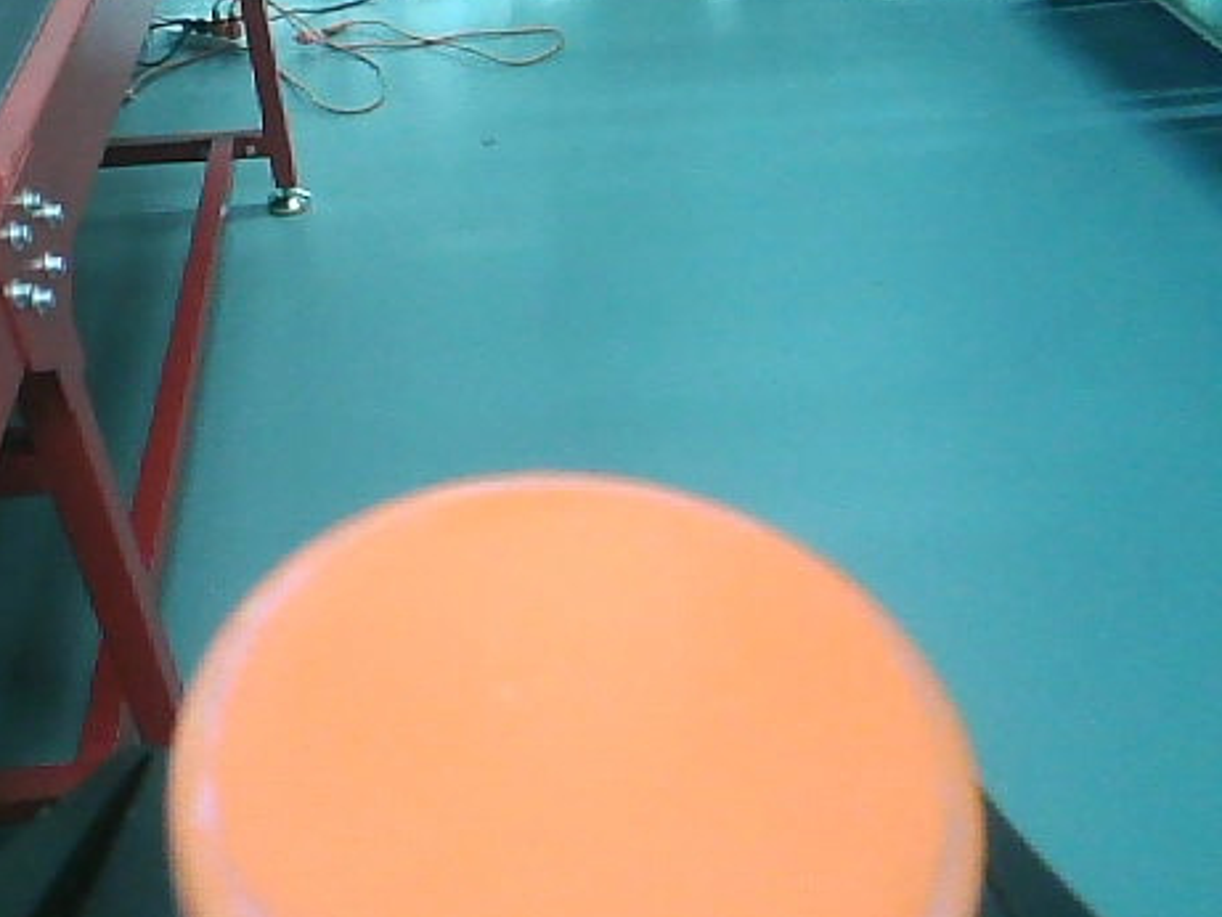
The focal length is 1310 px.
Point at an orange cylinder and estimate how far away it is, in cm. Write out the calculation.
Position in the image: (568, 775)
Opposite edges: (168, 810), (982, 810)
Apparent size = 982 - 168 = 814 px
Real size: about 4.8 cm
Distance from the camera = focal length * real size / apparent size = 1310 * 4.8 / 814 = 7.7 cm
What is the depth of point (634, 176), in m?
2.347
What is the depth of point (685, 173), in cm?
234.6
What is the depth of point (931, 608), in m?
1.533
